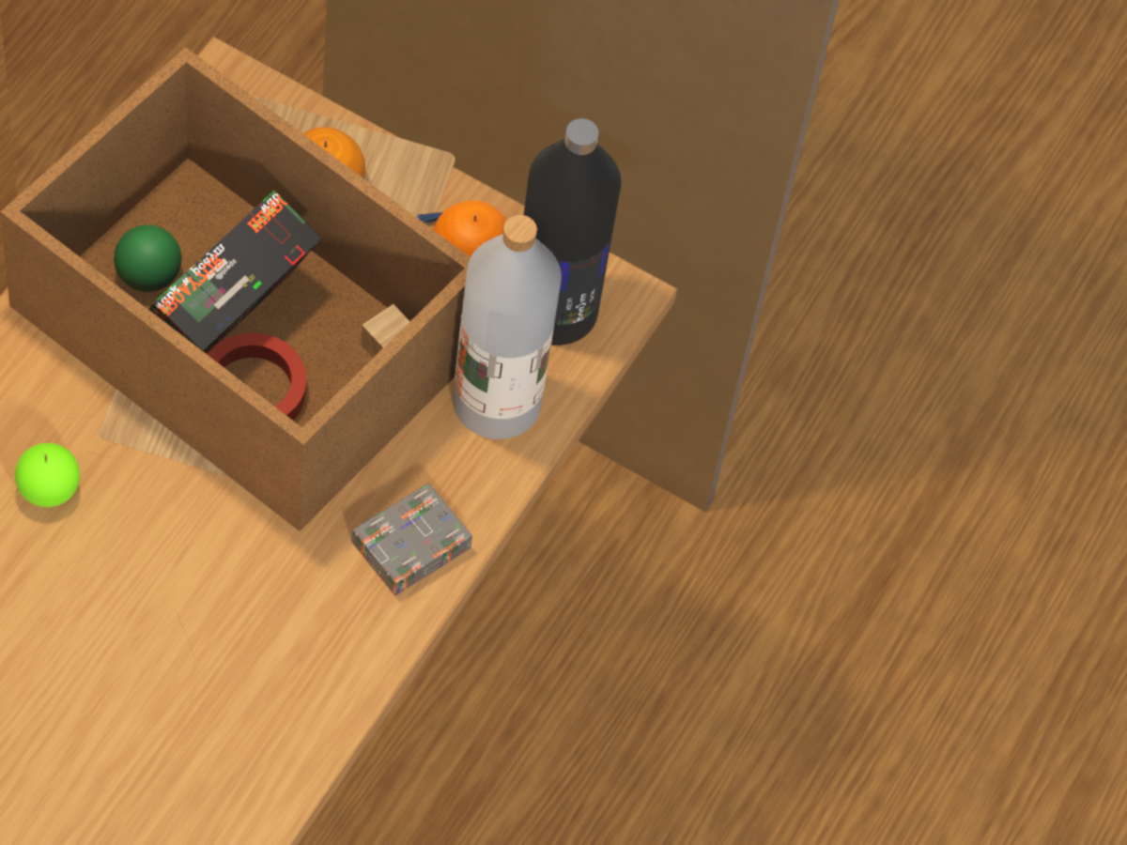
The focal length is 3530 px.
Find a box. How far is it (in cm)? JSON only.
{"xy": [237, 273], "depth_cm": 340.0}
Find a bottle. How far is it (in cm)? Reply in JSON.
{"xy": [575, 222], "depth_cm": 332.5}
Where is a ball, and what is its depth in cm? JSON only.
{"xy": [147, 258], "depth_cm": 345.4}
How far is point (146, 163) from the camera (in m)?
3.517
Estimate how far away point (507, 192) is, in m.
4.086
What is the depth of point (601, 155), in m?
3.304
